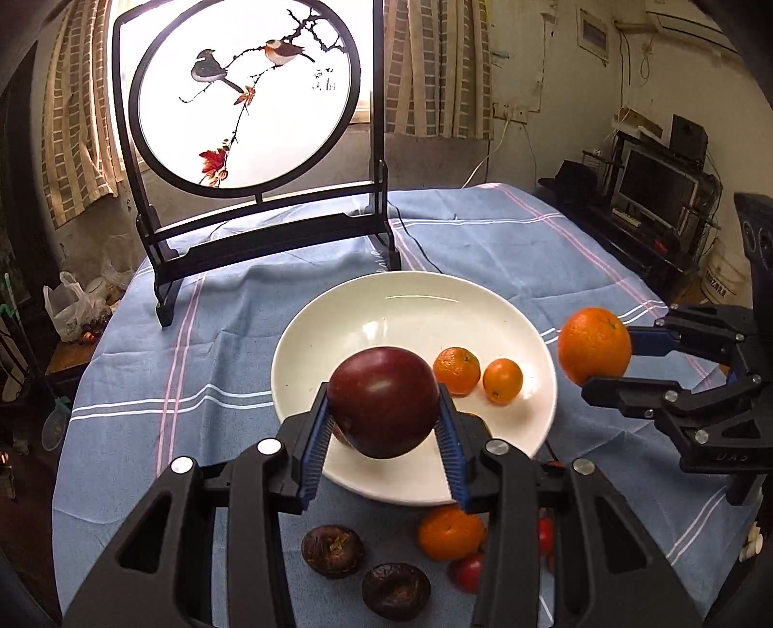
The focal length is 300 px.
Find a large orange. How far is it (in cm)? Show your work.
Pixel: (457, 369)
Edge pixels: (440, 353), (475, 386)
Size in pixels = √((475 - 440)² + (386 - 353)²) = 48 px
True size ≈ 4.2 cm
Distance = focal length · true size / size in pixels = 300 · 4.2 / 48 = 26.2 cm
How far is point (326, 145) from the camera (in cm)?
34.4
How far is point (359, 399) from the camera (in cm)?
9.1
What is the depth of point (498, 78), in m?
0.841
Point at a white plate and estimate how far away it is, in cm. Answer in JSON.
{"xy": [422, 312], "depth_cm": 33.3}
